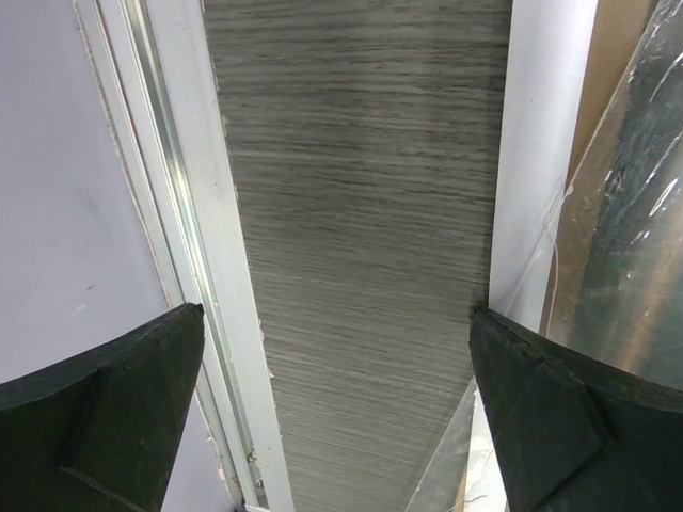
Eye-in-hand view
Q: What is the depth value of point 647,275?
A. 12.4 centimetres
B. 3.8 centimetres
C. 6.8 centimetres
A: A. 12.4 centimetres
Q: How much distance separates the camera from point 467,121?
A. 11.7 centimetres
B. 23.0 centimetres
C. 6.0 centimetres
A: A. 11.7 centimetres
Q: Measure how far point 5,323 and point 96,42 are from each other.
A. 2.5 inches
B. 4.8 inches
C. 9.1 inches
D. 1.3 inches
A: B. 4.8 inches
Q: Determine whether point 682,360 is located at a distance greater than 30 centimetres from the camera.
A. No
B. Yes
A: A. No
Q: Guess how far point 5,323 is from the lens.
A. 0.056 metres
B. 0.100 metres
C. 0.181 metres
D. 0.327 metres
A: C. 0.181 metres
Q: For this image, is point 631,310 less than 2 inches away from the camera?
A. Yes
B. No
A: B. No
